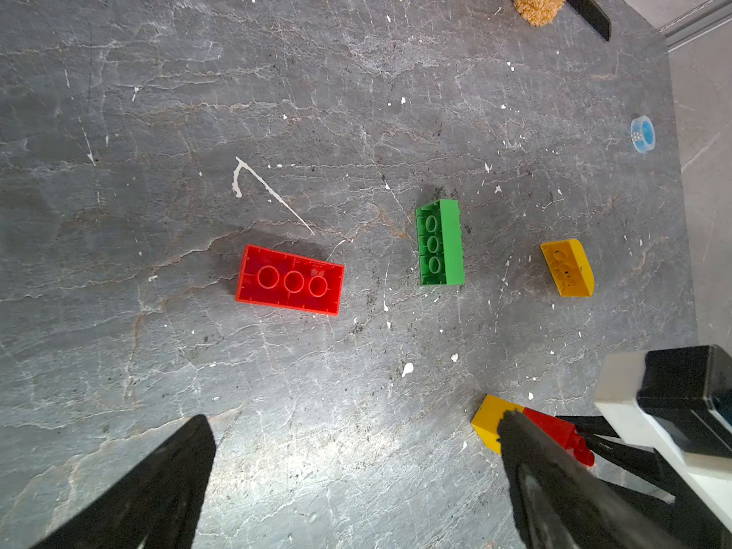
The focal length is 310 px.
1. What's the depth to the spot at pixel (426,137) (metres)? Format: JSON
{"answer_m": 0.277}
2. Let me know the depth of the spot at pixel (250,399). In metres, please. Format: JSON
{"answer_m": 0.195}
3. Give me the depth of the spot at pixel (150,519). In metres, please. Format: JSON
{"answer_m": 0.071}
4. If I drew a straight line from the spot at pixel (426,137) to the spot at pixel (150,519), how long would it be (metres)? Format: JSON
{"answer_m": 0.287}
5. What's farther from the viewpoint: the spot at pixel (5,516) or the spot at pixel (408,155)? Format: JSON
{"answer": "spot at pixel (408,155)"}
6. how far between the spot at pixel (392,60) and the spot at pixel (605,136)
In metres, please. Format: JSON
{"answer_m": 0.367}
7. Between the spot at pixel (250,399) and the spot at pixel (5,516), how far is it (metres)? Format: JSON
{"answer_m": 0.112}
